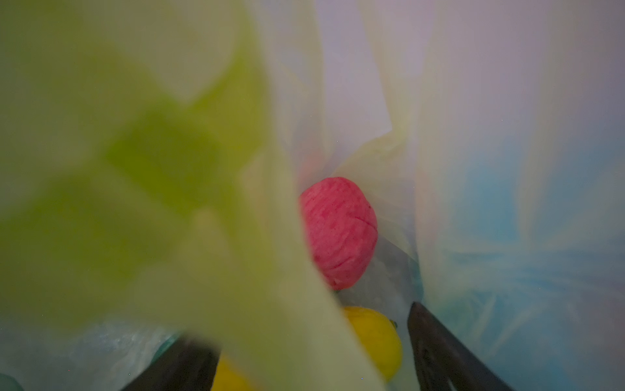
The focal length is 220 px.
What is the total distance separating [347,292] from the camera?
0.579 feet

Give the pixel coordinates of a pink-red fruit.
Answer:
(338,230)

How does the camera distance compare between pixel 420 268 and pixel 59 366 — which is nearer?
pixel 59 366

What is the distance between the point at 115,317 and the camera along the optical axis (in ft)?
0.45

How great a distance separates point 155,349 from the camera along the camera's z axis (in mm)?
136

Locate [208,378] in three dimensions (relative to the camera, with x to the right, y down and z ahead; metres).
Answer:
(-0.040, 0.066, 0.082)

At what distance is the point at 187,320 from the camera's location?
13.6 cm

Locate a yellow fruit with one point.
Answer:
[375, 338]

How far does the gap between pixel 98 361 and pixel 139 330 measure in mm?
23

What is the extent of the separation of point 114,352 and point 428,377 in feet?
0.56

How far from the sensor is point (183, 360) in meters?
0.07

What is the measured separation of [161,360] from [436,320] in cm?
9.2

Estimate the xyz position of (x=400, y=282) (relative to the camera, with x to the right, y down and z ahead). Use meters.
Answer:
(0.074, 0.074, 0.189)

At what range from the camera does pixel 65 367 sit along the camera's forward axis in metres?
0.12

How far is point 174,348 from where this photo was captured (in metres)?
0.07

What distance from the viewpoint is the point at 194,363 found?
2.88 inches
